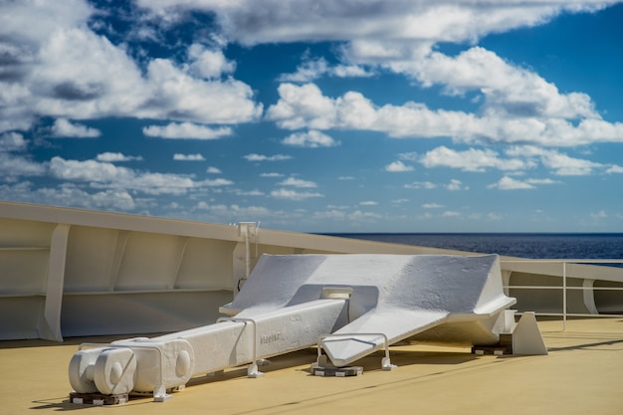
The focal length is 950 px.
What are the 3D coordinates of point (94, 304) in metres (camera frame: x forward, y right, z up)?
(17.28, -3.95, -1.75)

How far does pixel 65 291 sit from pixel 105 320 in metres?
0.94

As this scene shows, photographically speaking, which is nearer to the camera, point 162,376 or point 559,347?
point 162,376

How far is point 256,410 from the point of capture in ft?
28.5

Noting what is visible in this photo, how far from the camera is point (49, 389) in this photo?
10508mm

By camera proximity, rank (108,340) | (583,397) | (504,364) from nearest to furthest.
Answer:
(583,397)
(504,364)
(108,340)

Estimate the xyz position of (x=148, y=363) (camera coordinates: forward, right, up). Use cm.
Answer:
(941, -161, -155)

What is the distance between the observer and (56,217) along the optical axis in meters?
16.2

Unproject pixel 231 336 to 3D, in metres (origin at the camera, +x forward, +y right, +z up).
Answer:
(10.52, -0.89, -1.43)

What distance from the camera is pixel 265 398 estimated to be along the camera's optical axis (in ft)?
31.0

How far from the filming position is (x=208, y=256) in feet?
61.2

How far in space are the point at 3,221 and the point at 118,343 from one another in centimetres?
780

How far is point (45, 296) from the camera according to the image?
1672 cm

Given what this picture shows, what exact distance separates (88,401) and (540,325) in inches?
411

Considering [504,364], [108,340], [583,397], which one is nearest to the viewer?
[583,397]

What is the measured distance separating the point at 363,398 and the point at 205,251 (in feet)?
31.8

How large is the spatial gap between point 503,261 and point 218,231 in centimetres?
552

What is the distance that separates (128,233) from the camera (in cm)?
1755

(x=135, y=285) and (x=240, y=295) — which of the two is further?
(x=135, y=285)

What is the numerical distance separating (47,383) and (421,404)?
4614 mm

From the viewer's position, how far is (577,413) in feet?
27.3

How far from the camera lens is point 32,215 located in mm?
16000

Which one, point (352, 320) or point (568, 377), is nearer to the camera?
point (568, 377)
